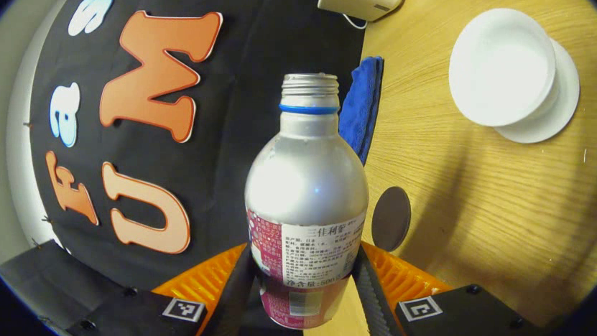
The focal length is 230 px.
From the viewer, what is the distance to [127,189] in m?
0.508

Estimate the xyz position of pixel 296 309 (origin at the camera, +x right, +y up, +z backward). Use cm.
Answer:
(-0.1, -9.6, -11.3)

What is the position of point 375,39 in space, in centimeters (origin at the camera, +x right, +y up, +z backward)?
(17.7, 32.8, -42.6)

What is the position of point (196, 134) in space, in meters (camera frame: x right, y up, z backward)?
(-0.234, 0.084, -0.483)

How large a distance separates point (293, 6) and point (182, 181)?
57.8cm

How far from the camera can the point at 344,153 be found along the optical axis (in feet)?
0.325

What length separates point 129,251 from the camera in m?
0.570

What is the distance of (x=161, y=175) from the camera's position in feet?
1.633

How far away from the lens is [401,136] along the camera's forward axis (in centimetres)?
28.3

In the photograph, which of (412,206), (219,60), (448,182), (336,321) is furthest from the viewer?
(219,60)

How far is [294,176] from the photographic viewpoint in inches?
3.60

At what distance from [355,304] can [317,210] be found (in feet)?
1.090

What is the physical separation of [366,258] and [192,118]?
0.489 meters

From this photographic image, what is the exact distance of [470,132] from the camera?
152mm

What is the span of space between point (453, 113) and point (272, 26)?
50.9 cm

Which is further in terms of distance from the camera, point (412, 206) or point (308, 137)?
point (412, 206)

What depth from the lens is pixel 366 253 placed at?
0.123 metres

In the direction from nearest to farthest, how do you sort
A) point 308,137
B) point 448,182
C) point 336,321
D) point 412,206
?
point 308,137 < point 448,182 < point 412,206 < point 336,321

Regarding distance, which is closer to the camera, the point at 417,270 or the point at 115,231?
the point at 417,270

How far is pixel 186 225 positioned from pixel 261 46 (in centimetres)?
54.2

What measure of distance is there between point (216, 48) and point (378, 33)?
14.89 inches

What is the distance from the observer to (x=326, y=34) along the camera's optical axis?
0.496m

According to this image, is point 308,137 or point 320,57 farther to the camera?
point 320,57
